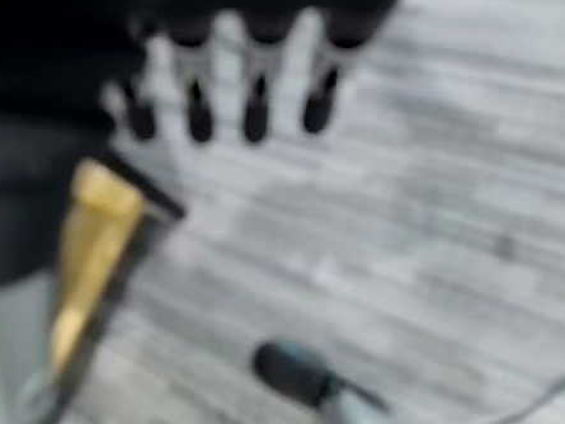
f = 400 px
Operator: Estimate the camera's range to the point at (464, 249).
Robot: It's about 0.602 metres away.
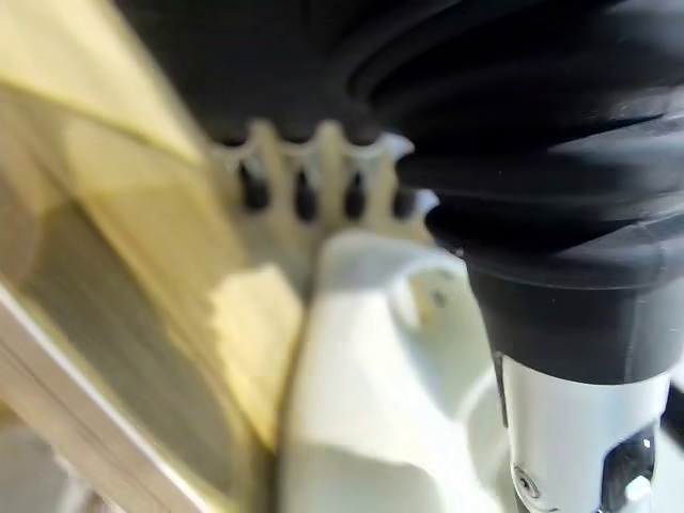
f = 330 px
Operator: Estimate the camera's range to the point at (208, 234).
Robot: It's about 0.149 metres away.
